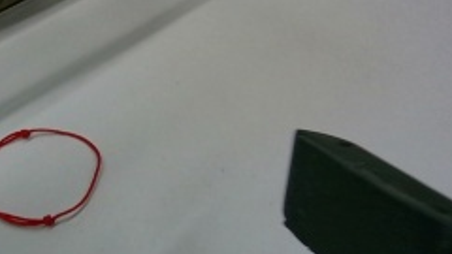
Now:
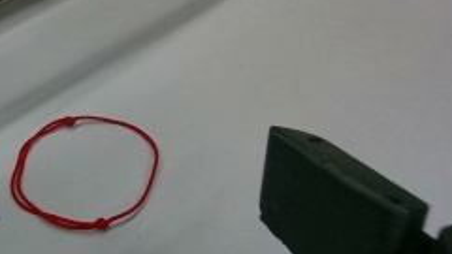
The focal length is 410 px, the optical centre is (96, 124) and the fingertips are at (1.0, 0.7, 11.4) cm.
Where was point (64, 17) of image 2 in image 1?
[26, 43]
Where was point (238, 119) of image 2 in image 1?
[173, 129]
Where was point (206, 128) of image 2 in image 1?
[145, 137]
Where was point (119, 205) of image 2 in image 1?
[65, 204]
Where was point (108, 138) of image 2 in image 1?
[58, 147]
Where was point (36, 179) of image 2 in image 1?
out of view
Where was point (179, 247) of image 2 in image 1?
[116, 238]
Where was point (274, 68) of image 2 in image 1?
[207, 85]
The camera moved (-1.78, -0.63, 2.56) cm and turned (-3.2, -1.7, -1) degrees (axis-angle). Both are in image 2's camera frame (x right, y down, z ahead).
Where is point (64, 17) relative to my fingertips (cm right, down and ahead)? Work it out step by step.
Match in image 1: (26, 43)
Lens distortion: small
With the camera's turn undone = (26, 43) rotated by (3.2, 1.7, 1) degrees = (39, 18)
Parallax in x = 39 - 64 = -25 px
Pixels from centre = 39 - 96 = -57 px
Depth = (focal length * move right - pixels from centre * move ahead) / parallax = (410 * (-1.78) - (-57) * 2.56) / (-25) = (-729.8 - (-145.92)) / (-25) = -583.88 / (-25) = 23.4 cm
Right of the camera = (x - centre x) * depth / focal length = (64 - 96) * 23.4 / 410 = -1.8 cm
Down from the camera = (y - centre y) * depth / focal length = (17 - 124) * 23.4 / 410 = -6.1 cm
Offset = (right, down, depth) - fingertips = (-1.8, -6.1, 23.4) - (1.0, 0.7, 11.4) = (-2.8, -6.8, 12.0) cm
Is that point where the fingertips would close? no
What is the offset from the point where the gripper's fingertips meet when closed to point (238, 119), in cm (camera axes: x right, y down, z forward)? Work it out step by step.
Match in image 1: (173, 129)
Lens distortion: small
With the camera's turn undone = (173, 129) rotated by (3.2, 1.7, 1) degrees = (186, 108)
Parallax in x = 186 - 238 = -52 px
Pixels from centre = 186 - 96 = 90 px
Depth = (focal length * move right - pixels from centre * move ahead) / parallax = (410 * (-1.78) - 90 * 2.56) / (-52) = (-729.8 - 230.4) / (-52) = -960.2 / (-52) = 18.5 cm
Right of the camera = (x - centre x) * depth / focal length = (238 - 96) * 18.5 / 410 = 6.4 cm
Down from the camera = (y - centre y) * depth / focal length = (119 - 124) * 18.5 / 410 = -0.2 cm
Offset = (right, down, depth) - fingertips = (6.4, -0.2, 18.5) - (1.0, 0.7, 11.4) = (5.4, -0.9, 7.1) cm
Is that point where the fingertips would close? no
